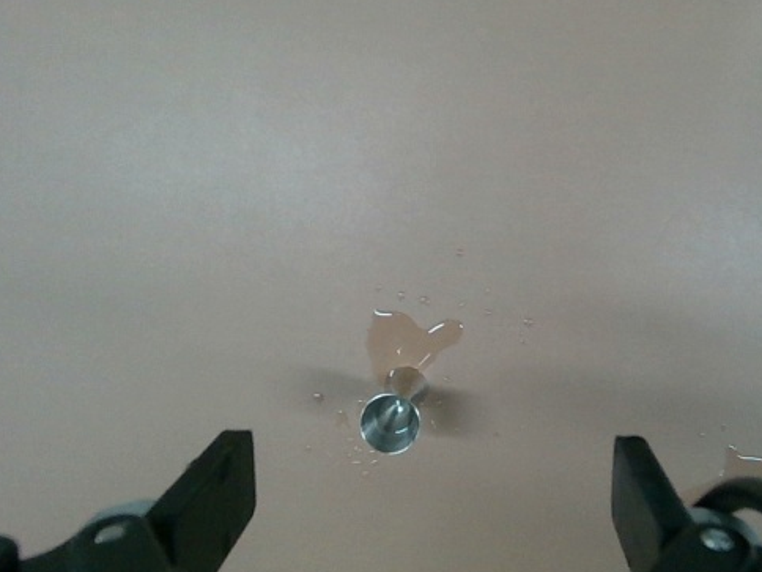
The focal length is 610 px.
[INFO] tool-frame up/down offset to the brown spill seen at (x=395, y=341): down by 0.077 meters
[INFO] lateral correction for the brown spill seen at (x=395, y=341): left
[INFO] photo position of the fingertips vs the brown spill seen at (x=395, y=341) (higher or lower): lower
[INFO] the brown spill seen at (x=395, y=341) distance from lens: 0.596 meters
